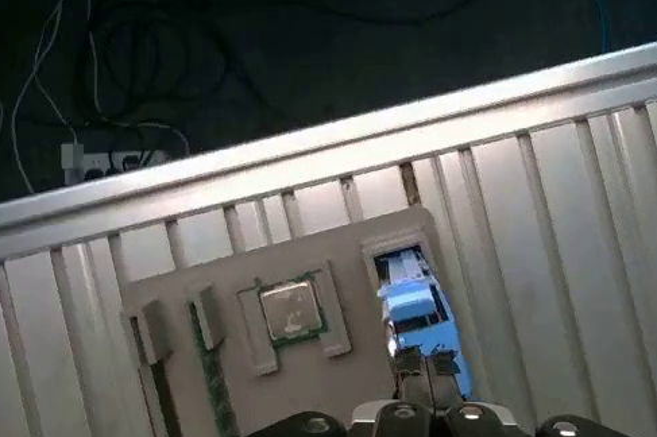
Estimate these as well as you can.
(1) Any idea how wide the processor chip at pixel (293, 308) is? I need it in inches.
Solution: approx. 1.3 in
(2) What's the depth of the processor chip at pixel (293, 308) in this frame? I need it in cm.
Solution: approx. 32.8 cm
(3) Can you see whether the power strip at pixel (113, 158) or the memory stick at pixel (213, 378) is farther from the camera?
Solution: the power strip
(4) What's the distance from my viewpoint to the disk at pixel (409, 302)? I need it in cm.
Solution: approx. 18.7 cm
